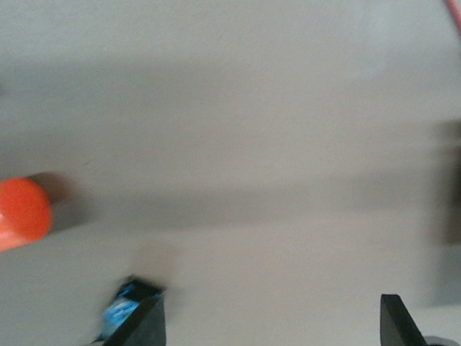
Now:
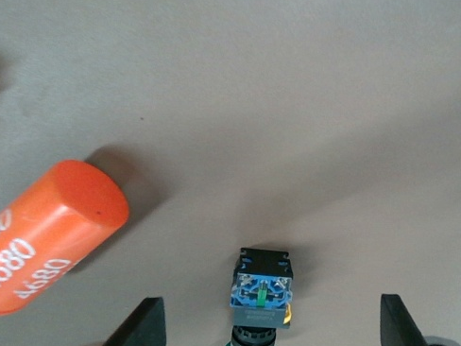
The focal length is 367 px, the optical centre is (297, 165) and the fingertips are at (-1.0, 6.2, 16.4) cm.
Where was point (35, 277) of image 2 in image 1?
out of view
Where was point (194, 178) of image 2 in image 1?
[111, 214]
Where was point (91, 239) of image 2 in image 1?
[9, 244]
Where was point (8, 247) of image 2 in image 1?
out of view
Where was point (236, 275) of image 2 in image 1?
[117, 296]
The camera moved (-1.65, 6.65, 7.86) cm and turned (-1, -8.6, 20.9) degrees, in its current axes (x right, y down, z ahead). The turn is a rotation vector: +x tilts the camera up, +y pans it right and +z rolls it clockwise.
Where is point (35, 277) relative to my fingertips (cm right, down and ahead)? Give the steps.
Match in image 1: out of view, so can't triangulate
Estimated depth ≈ 18.8 cm
Right of the camera ≈ -13.6 cm
Down from the camera ≈ 5.8 cm
Offset = (right, down, depth) − fingertips = (-13.6, 5.8, 18.8) − (-1.0, 6.2, 16.4) = (-12.6, -0.4, 2.4) cm
Between the fingers? no
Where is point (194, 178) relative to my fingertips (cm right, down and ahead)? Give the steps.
Match in image 1: (111, 214)
Lens distortion: small
Corrected for the turn = (111, 214) rotated by (1, 8.6, -20.9) degrees = (201, 255)
Disparity in y = 255 − 178 = 77 px
Pixels from centre = 255 − 165 = 90 px
Depth = (focal length × move down − pixels from centre × move ahead) ÷ disparity = (367 × 6.65 − 90 × 7.86) ÷ 77 = (2440.55 − 707.4) ÷ 77 = 1733.15 ÷ 77 = 22.5 cm
Right of the camera = (x − centre x) × depth ÷ focal length = (194 − 297) × 22.5 ÷ 367 = -6.3 cm
Down from the camera = (y − centre y) × depth ÷ focal length = (178 − 165) × 22.5 ÷ 367 = 0.8 cm
Offset = (right, down, depth) − fingertips = (-6.3, 0.8, 22.5) − (-1.0, 6.2, 16.4) = (-5.3, -5.4, 6.1) cm
Between the fingers? no
